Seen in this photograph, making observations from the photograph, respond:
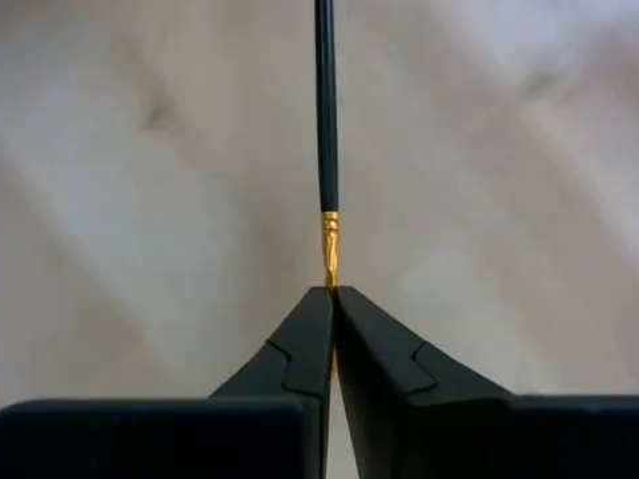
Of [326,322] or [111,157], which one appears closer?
[326,322]

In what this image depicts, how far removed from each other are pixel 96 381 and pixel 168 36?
103 mm

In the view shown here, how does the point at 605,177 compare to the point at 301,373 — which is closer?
the point at 301,373

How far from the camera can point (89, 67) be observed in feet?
0.406

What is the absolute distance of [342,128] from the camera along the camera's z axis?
0.131 metres

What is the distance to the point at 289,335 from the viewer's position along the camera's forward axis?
0.077 m

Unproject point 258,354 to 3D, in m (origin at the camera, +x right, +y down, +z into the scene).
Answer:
(-0.010, 0.019, 0.071)

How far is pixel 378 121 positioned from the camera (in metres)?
0.132

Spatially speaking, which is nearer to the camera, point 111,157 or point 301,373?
point 301,373

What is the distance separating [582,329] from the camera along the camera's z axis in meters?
0.136

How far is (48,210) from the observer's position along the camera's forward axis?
0.121m

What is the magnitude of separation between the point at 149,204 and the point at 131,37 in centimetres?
5.0

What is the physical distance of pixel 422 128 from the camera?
0.134 metres

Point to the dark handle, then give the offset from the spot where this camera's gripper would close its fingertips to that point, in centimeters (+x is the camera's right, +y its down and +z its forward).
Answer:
(324,108), offset (-0.5, -5.7, 1.8)

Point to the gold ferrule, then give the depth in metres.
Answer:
[330,260], 0.117 metres

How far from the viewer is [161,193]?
0.125 meters

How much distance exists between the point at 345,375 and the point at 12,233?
102 millimetres

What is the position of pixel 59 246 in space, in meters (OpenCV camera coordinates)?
(-0.075, 0.002, 0.121)
